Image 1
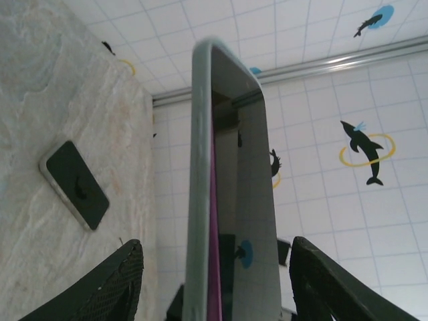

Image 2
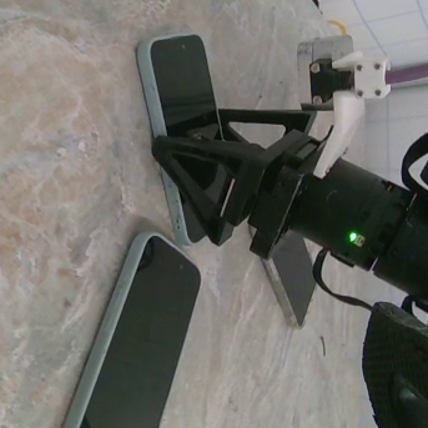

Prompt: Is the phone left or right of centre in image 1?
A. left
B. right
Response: A

